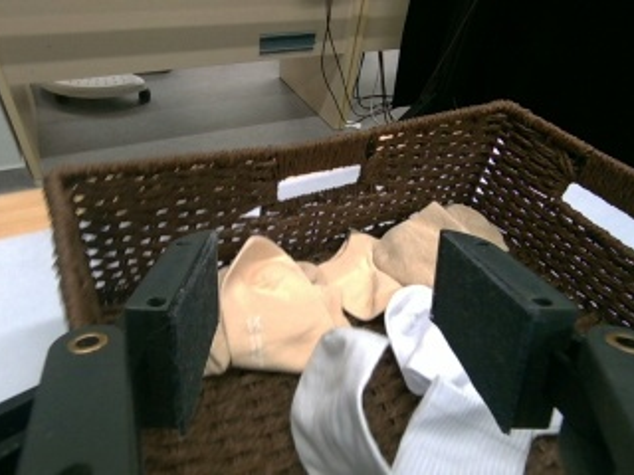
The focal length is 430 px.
[request] Check whether the spot at pixel 292,109 lies at a greater depth than the spot at pixel 80,58.
[reply] Yes
[request] Check whether the spot at pixel 135,208 lies at a greater depth than the spot at pixel 543,248.
[reply] No
[request] distance camera the spot at pixel 567,284
[centimeters]
[reply] 38.5
[request] At what distance from the camera does the spot at pixel 339,305 appear, in centimeters?
[reply] 33.5
